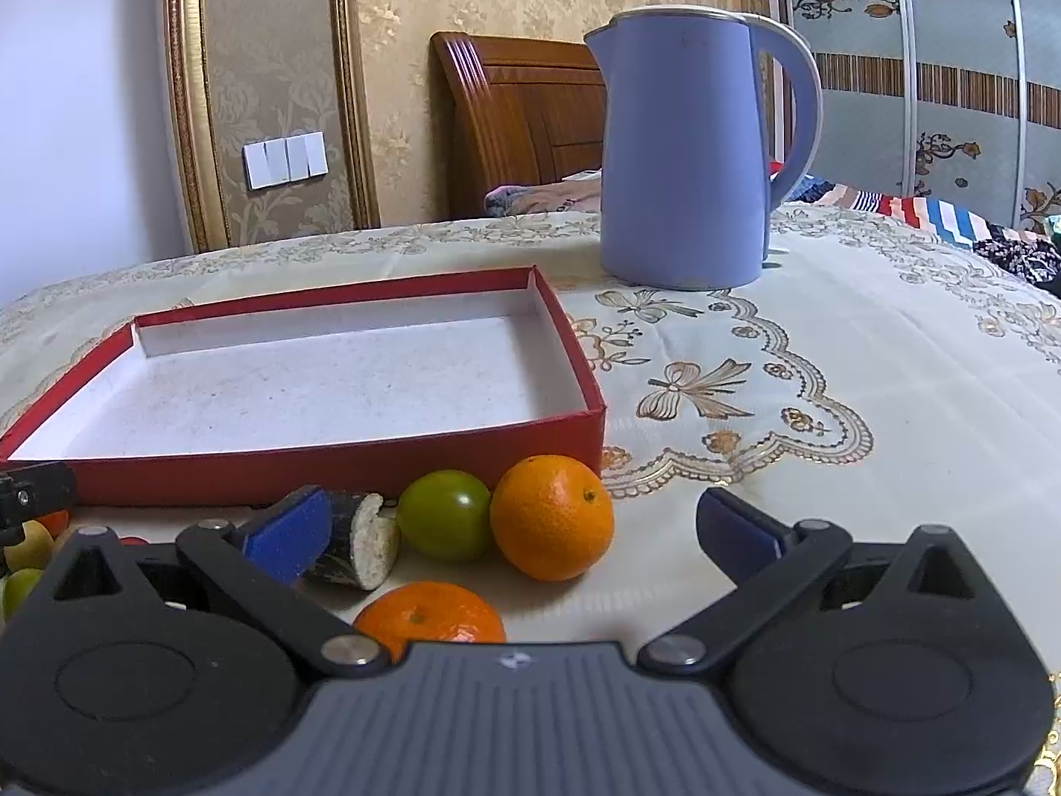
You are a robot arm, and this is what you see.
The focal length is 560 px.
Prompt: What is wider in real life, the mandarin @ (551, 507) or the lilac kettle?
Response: the lilac kettle

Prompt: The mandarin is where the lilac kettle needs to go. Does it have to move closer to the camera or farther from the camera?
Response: closer

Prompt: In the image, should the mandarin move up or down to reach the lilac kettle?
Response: up

